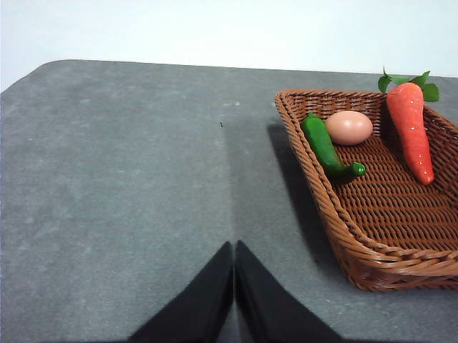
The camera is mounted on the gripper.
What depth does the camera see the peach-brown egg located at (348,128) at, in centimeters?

40.1 centimeters.

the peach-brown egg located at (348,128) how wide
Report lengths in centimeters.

5.6 centimeters.

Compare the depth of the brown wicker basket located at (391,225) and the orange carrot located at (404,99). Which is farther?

The orange carrot.

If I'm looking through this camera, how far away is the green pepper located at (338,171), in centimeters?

32.1 centimeters.

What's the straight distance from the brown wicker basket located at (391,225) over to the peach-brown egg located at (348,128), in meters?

0.143 meters.

